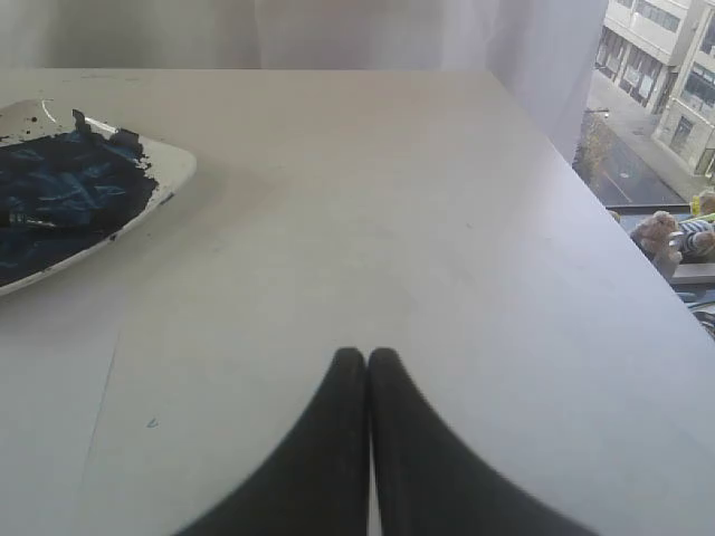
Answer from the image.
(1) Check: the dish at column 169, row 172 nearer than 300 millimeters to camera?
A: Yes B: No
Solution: B
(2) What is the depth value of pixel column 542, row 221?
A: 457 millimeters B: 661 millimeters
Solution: A
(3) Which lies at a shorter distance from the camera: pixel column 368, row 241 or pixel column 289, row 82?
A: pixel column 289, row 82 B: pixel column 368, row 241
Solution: B
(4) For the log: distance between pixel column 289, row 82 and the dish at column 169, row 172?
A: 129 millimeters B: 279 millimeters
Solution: B
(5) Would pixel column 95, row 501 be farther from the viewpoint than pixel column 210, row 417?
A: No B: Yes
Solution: A
